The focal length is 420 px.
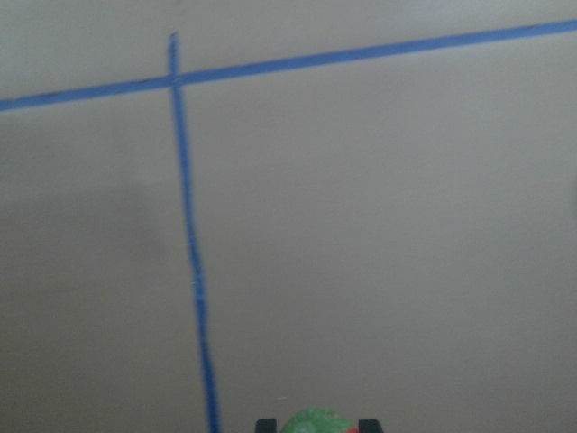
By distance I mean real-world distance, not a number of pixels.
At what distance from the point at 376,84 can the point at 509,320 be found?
0.744 feet

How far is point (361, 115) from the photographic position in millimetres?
351

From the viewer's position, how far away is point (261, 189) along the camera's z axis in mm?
349

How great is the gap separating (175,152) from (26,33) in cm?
16.1

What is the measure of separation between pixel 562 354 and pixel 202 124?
356mm

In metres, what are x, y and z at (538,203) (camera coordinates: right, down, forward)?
(0.210, -0.013, 0.352)

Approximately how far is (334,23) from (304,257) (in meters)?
0.199

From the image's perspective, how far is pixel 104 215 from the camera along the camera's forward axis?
34.6 cm

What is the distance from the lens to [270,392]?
1.129ft

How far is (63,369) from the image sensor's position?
13.46 inches

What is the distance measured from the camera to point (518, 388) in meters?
0.348

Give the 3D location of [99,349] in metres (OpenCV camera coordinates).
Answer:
(-0.155, 0.107, 0.343)

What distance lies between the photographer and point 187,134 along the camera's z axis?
349 millimetres

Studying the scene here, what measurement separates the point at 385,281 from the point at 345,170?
0.098 meters

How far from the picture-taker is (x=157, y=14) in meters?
0.351

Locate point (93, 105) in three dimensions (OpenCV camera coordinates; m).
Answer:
(-0.163, -0.094, 0.349)

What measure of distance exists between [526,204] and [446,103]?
0.108 meters

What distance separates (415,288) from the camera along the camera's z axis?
34.9 centimetres
